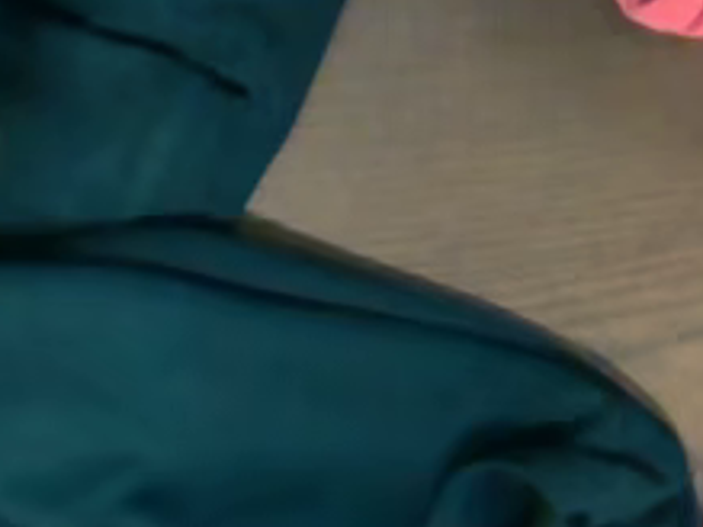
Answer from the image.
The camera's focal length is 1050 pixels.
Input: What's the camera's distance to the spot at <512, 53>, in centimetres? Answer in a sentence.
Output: The distance between the camera and the spot at <512, 53> comes out to 45 cm.
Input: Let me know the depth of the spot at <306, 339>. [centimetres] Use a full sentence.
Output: In this image, the depth of the spot at <306, 339> is roughly 40 cm.
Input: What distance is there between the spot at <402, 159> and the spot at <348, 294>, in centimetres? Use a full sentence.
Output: A straight line from the spot at <402, 159> to the spot at <348, 294> would be 7 cm long.
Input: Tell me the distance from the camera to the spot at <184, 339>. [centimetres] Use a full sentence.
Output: From the look of it, the spot at <184, 339> is 40 cm from the camera.
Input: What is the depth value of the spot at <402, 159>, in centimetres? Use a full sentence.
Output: Seen from the camera, the spot at <402, 159> lies at a depth of 44 cm.
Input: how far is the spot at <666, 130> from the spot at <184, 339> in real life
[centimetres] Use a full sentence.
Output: Measured in 3D, the distance from the spot at <184, 339> to the spot at <666, 130> is 22 cm.
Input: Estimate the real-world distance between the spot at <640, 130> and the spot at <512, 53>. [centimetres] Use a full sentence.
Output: The vector from the spot at <640, 130> to the spot at <512, 53> has a length of 6 cm.
